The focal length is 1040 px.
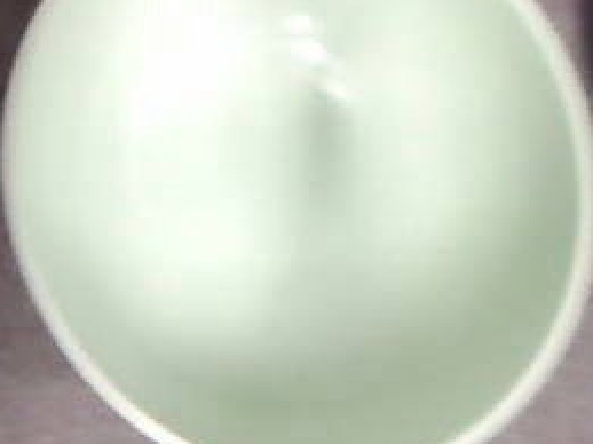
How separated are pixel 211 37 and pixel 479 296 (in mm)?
95

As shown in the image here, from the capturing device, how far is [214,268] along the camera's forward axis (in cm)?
26.5

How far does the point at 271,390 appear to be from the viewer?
24.9 cm

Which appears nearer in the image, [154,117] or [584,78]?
[154,117]

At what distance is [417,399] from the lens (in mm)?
245

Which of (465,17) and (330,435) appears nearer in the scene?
(330,435)

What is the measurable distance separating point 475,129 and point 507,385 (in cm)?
7.0

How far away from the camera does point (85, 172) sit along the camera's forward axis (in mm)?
241

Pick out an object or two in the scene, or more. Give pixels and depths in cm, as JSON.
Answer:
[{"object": "bowl", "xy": [301, 175], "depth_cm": 27.7}]

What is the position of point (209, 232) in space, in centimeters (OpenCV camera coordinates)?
(-2.2, 0.3, 26.7)

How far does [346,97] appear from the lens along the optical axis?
280mm

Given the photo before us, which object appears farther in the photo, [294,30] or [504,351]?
[294,30]

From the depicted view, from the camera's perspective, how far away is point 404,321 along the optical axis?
0.270m

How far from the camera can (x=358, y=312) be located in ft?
0.897

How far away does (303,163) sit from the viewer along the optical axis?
0.912 ft

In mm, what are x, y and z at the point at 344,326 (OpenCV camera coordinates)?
(13, 27, 271)

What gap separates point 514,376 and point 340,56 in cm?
9.7

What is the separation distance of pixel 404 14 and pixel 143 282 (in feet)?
0.311
